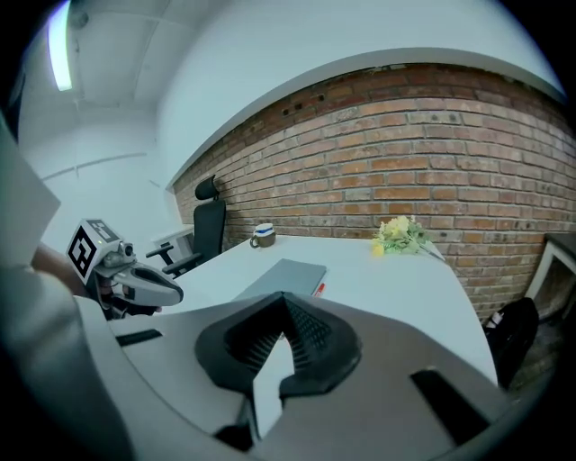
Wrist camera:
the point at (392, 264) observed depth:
30.3 cm
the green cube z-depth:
not visible
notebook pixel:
(286, 277)
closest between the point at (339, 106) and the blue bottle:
not found
